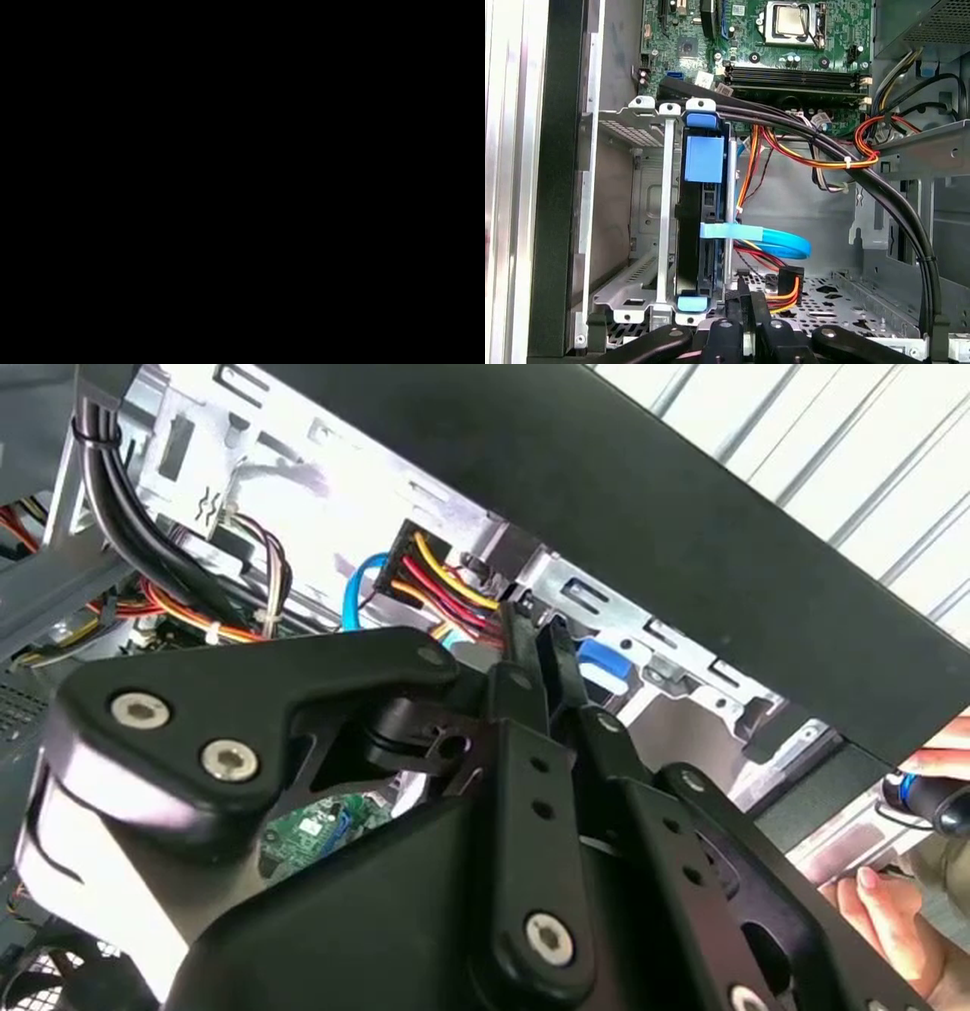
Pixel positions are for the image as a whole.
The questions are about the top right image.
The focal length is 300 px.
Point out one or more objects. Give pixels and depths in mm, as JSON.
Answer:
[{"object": "metal drive cage", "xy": [629, 220], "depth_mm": 311}, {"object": "disk", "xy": [688, 254], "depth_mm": 175}]

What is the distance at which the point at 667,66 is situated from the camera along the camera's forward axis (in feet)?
1.023

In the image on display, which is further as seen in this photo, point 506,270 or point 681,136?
point 506,270

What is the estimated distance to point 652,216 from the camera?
32.2 cm

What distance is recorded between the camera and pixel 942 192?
0.248m

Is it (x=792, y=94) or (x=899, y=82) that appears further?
(x=899, y=82)

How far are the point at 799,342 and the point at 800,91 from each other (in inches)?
9.34

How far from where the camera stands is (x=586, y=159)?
161 mm

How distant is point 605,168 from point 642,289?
0.330 ft

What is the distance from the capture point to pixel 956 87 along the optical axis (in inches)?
13.02

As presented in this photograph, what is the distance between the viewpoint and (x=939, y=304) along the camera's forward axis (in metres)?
0.189

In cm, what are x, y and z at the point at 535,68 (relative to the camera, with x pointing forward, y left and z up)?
(33.0, 21.4, 13.1)

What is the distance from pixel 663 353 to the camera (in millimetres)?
97

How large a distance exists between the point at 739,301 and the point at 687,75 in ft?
0.814

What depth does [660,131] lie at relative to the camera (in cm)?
23.0

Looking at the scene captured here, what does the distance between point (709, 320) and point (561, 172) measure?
0.112 m

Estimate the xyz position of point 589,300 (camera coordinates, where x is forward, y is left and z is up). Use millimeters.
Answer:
(164, 76, -63)

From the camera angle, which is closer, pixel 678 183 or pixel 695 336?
pixel 695 336
